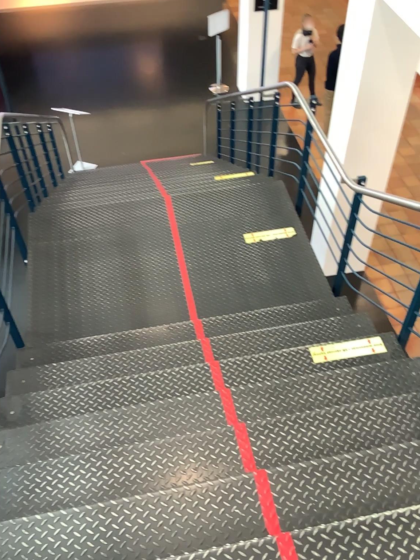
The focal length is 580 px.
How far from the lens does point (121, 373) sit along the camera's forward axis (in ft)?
10.5

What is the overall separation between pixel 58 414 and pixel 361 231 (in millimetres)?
2336

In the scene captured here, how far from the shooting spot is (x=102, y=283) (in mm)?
4211

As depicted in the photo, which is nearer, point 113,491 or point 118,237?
point 113,491

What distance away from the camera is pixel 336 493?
203cm

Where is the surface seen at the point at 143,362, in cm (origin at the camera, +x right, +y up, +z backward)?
(-38, -47, -328)

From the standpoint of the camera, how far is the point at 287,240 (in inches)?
177

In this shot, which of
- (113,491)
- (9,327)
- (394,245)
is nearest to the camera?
(113,491)

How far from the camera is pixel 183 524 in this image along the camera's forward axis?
199 centimetres

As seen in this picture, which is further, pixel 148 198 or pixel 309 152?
pixel 148 198

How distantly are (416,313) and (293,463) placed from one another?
3.91 ft

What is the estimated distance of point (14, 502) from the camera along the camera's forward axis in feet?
7.06

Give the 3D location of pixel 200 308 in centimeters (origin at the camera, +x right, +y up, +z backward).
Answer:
(-7, -20, -400)

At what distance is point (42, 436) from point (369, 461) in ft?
4.67

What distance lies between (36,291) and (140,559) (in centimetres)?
267

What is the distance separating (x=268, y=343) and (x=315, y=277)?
3.22 ft

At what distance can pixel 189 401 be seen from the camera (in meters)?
2.78

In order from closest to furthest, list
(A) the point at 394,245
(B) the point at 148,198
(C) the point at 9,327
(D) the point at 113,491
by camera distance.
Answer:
(D) the point at 113,491, (A) the point at 394,245, (C) the point at 9,327, (B) the point at 148,198

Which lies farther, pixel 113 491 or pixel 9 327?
pixel 9 327

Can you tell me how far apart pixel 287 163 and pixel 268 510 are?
3.74 meters

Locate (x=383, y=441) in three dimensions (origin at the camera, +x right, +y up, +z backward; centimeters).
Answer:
(69, -65, -230)

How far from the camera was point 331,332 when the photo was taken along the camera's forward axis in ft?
11.2

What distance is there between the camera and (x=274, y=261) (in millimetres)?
4345
